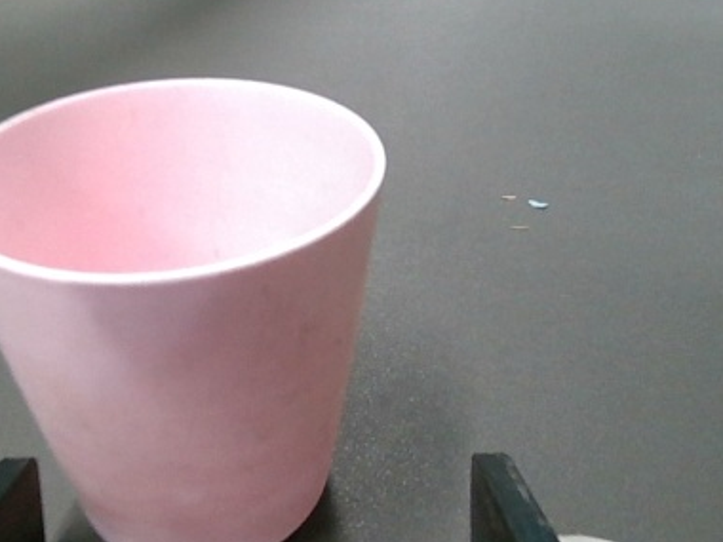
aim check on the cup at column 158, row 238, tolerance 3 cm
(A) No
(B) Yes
A
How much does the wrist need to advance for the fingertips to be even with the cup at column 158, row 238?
0.8 cm
